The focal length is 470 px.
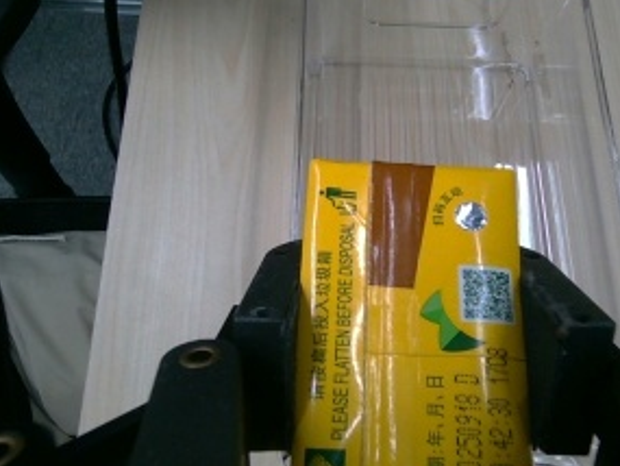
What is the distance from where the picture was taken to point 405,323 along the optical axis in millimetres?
68

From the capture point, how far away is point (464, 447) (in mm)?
63

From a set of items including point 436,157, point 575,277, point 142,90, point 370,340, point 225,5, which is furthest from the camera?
point 225,5

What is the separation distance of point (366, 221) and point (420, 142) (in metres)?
0.251

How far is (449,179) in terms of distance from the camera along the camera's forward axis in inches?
2.94

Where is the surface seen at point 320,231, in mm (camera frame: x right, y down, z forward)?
(2, 0, 75)

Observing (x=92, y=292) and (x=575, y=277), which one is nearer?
(x=575, y=277)

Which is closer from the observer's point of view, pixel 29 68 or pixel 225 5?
pixel 225 5

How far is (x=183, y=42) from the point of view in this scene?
0.345m

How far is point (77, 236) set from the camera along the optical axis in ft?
1.366

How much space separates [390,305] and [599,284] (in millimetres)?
261

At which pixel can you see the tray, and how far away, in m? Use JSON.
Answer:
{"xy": [549, 112], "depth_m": 0.313}

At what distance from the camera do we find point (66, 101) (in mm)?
1104

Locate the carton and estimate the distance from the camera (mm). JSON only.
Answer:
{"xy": [410, 332], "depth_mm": 67}

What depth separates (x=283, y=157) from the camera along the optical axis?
31.0cm

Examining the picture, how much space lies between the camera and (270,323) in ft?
0.204

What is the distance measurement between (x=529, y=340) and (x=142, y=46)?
0.348m

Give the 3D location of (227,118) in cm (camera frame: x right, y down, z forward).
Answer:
(-5.4, -7.6, 32.2)

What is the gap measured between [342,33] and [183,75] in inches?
4.54
